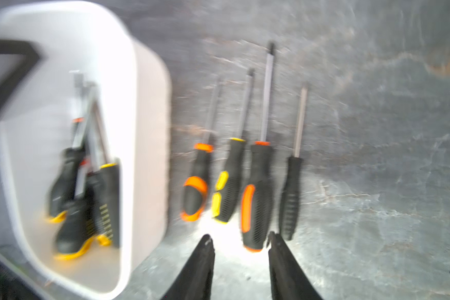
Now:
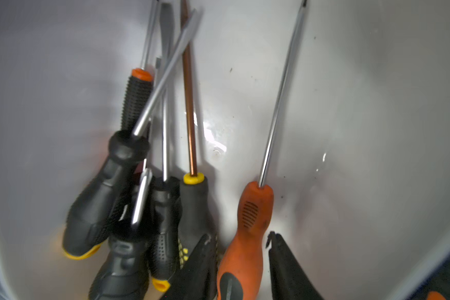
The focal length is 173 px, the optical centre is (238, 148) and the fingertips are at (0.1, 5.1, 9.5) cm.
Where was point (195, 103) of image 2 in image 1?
[103, 127]
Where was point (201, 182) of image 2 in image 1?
[112, 166]
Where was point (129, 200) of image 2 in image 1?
[77, 183]
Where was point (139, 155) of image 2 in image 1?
[79, 158]
